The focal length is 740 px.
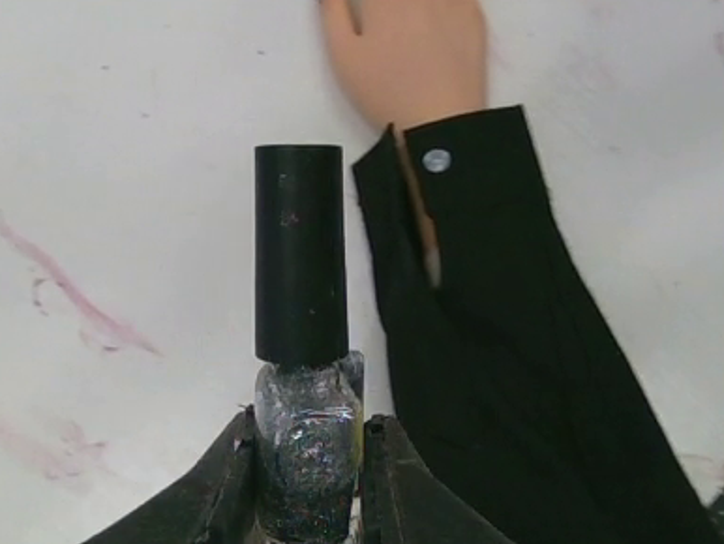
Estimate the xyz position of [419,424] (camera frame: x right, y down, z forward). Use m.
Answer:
(0.026, 0.071, 0.336)

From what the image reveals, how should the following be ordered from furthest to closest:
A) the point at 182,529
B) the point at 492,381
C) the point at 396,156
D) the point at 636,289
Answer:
the point at 636,289 > the point at 396,156 > the point at 492,381 > the point at 182,529

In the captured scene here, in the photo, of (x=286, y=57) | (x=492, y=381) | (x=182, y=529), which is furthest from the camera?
(x=286, y=57)

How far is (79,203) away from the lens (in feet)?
1.272

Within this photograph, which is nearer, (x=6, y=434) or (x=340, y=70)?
(x=6, y=434)

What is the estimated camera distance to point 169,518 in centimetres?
8.8

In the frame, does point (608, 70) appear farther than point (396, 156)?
Yes

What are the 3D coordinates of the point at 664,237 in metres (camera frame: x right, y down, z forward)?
(0.165, -0.018, 0.405)

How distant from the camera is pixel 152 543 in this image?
0.262ft

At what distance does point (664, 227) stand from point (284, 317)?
1.107ft

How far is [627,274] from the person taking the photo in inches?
15.60

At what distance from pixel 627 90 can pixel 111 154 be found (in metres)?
0.291

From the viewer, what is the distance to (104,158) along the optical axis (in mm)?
397

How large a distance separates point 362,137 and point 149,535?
1.132 ft

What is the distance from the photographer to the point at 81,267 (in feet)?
1.236

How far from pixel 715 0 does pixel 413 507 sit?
1.507ft

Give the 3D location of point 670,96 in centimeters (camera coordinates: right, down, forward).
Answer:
(17.7, -10.0, 43.3)

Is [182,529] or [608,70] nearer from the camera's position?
[182,529]

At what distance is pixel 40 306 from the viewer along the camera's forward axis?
36.9cm

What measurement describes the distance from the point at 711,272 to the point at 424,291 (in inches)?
6.67

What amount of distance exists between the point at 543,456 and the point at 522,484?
16mm

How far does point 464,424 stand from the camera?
0.328 metres

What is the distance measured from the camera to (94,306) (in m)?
0.371
